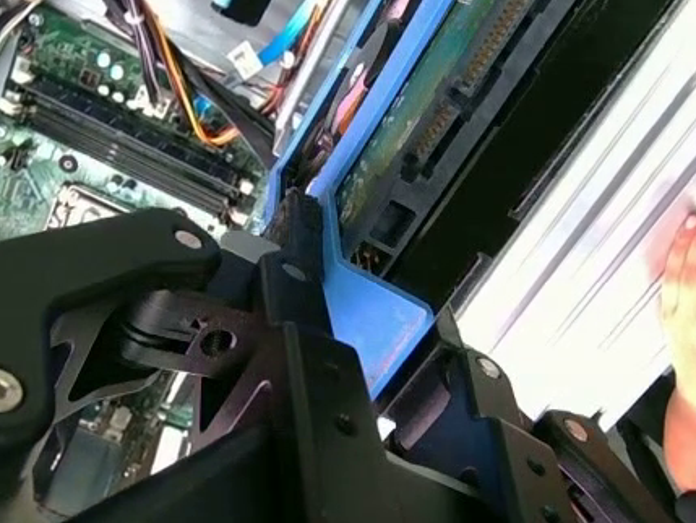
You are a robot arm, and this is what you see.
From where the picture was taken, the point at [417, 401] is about 0.130 m away.
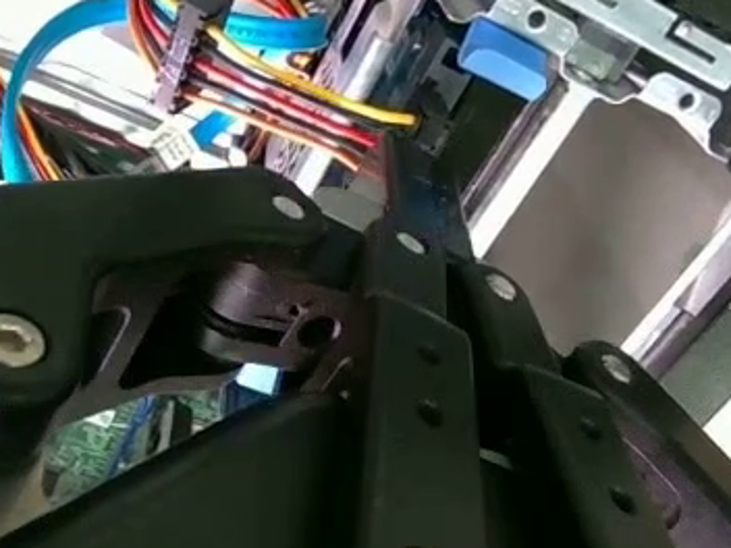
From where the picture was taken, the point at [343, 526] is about 0.071 m away.
